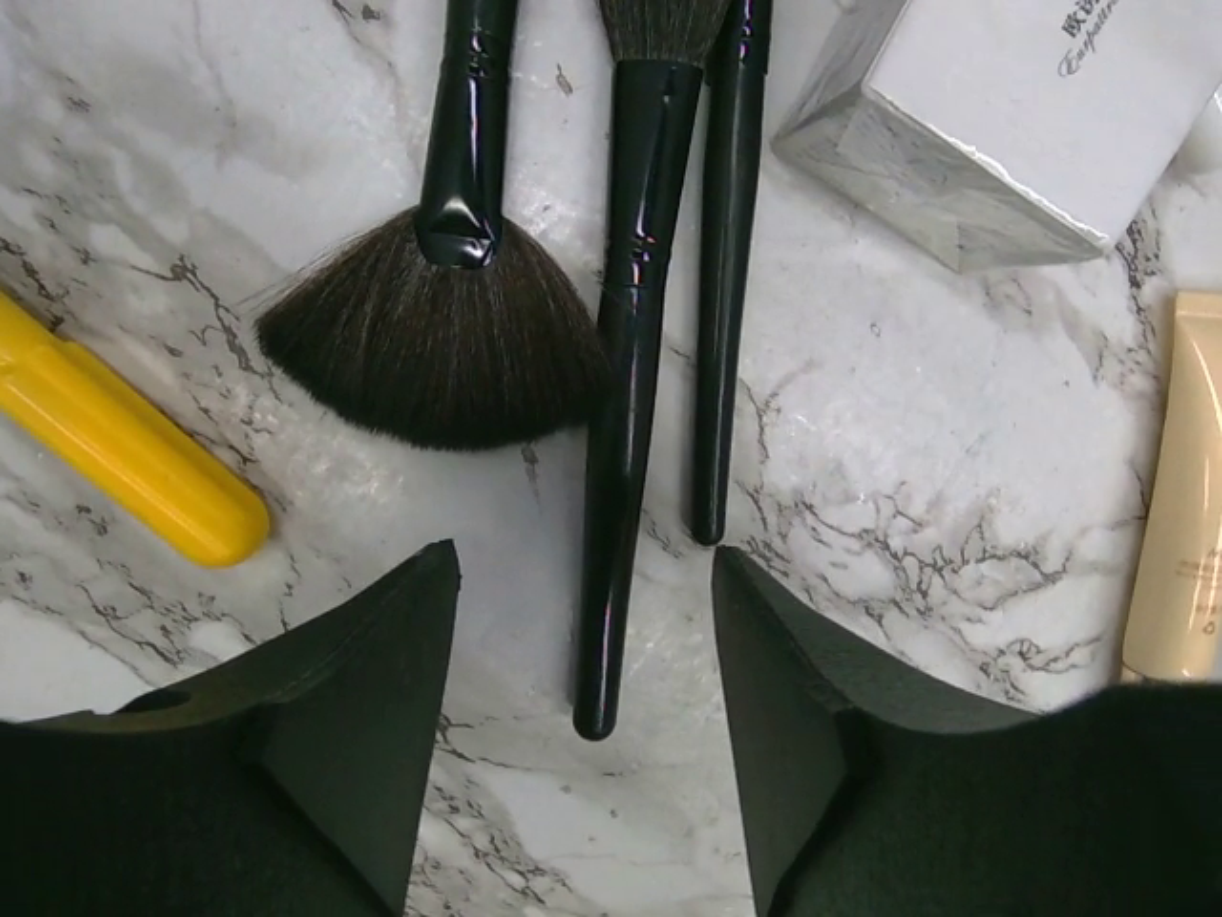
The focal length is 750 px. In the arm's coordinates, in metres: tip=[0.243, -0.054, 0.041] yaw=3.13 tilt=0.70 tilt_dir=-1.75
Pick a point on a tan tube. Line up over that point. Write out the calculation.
Tan tube: pixel (1177, 593)
Where the gripper would land: (571, 523)
Gap right in the image ≈ 0.152 m
Gap up in the image ≈ -0.020 m
Image right, in the arm's axes = (cos(yaw), sin(yaw)) = (cos(3.13), sin(3.13)) = (-1.000, 0.012)
Image up, in the arm's axes = (-sin(yaw), cos(yaw)) = (-0.012, -1.000)
Move = gap right · image right + gap up · image up = 0.152 · (-1.000, 0.012) + (-0.020) · (-0.012, -1.000) = (-0.152, 0.022) m
New position = tip + move = (0.243, -0.054) + (-0.152, 0.022) = (0.091, -0.032) m
Length of the move = √((-0.152)² + 0.022²) = 0.154 m
Lined up before the move (within 0.02 m)? 0.154 ≥ 0.02, so no
